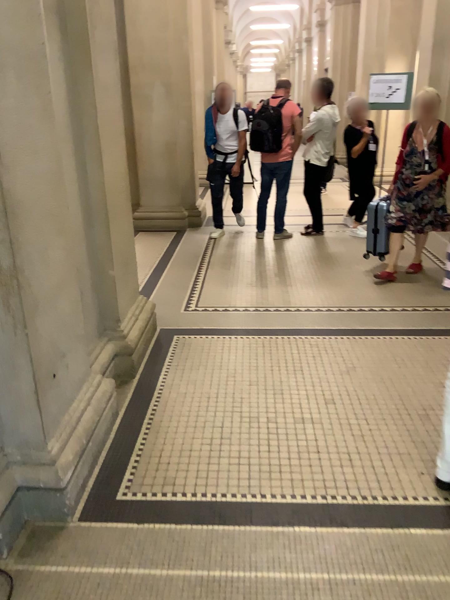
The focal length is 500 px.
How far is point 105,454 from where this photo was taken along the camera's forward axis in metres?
2.26

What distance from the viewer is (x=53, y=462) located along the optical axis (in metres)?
1.87

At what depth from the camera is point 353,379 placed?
2.85 m

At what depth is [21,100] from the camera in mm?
1637

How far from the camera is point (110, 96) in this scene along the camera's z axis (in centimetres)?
267

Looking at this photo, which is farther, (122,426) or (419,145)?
(419,145)

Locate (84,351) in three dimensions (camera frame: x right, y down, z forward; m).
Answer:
(-0.67, 0.25, 2.35)

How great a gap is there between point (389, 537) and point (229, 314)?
219 cm

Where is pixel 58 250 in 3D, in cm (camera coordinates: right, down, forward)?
(-67, -19, 199)

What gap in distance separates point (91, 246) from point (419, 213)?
2952 mm

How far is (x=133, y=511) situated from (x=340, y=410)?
1.16 m

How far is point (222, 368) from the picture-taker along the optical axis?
3.01m

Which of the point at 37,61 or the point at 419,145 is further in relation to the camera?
the point at 419,145

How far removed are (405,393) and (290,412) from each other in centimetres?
66

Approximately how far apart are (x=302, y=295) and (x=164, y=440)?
211cm

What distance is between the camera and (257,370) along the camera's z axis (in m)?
2.98

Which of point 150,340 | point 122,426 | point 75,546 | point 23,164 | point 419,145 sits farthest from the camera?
point 419,145

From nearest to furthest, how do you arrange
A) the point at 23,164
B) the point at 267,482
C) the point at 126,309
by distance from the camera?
the point at 23,164
the point at 267,482
the point at 126,309

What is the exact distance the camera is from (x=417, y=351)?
3178 millimetres

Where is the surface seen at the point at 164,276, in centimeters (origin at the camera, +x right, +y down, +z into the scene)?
(-57, -20, 455)

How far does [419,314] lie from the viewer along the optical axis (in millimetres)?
3705

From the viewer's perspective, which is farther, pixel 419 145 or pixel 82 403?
pixel 419 145

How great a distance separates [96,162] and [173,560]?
1.90 metres
